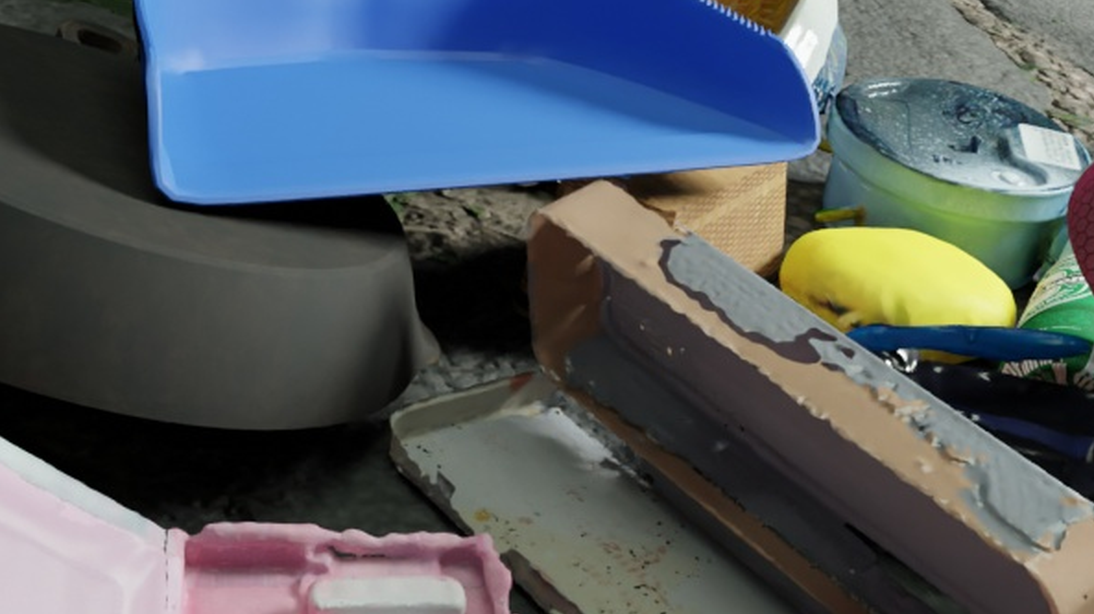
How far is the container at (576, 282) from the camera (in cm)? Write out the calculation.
Opposite edges: (527, 298), (787, 170)
Physical size ≈ 11.1 cm
Size in the image = sqrt((787 - 527)^2 + (298 - 170)^2) = 290 px
Focal length ≈ 1690 px
Distance = focal length * physical size / size in the image = 1690 * 11.1 / 290 = 64.7 cm
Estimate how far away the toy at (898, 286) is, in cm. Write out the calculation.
Opposite edges: (779, 289), (1003, 281)
Physical size ≈ 8.8 cm
Size in the image = sqrt((1003 - 779)^2 + (289 - 281)^2) = 224 px
Distance = focal length * physical size / size in the image = 1690 * 8.8 / 224 = 66.4 cm
